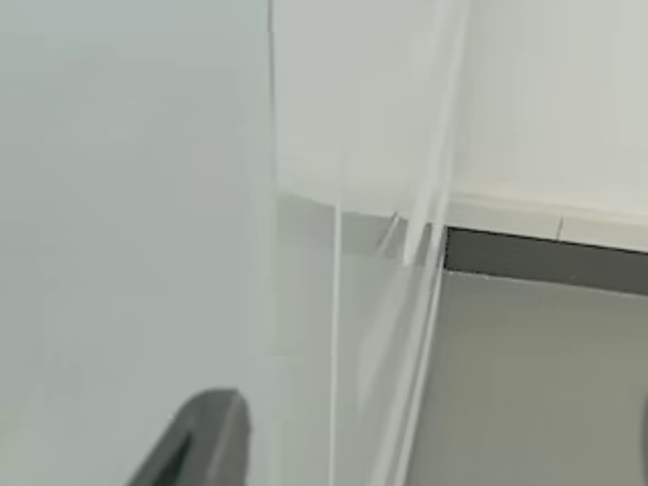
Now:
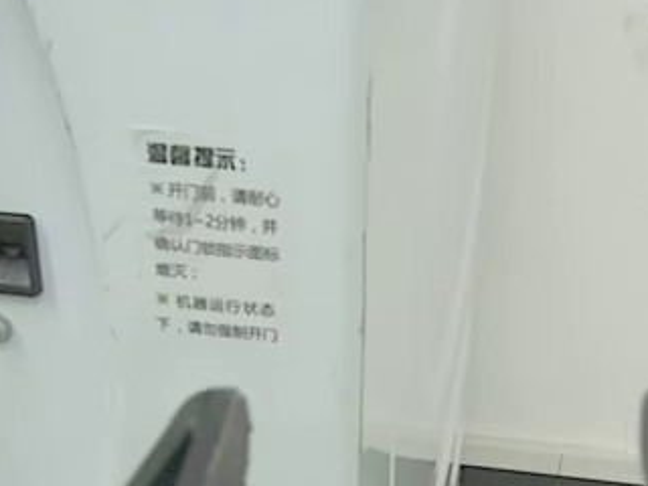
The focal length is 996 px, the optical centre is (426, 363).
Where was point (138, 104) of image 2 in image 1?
out of view
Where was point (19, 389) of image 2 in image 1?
out of view
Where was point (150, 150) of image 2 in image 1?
out of view
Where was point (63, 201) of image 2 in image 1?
out of view
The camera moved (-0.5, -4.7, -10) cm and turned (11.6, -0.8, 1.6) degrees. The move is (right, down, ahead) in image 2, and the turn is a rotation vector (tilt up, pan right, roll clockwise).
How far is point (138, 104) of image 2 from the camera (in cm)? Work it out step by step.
In image 1: out of view, so can't triangulate
Depth by eye ≈ 21.6 cm
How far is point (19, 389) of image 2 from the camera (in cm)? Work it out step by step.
In image 1: out of view, so can't triangulate
Depth by eye ≈ 27.9 cm
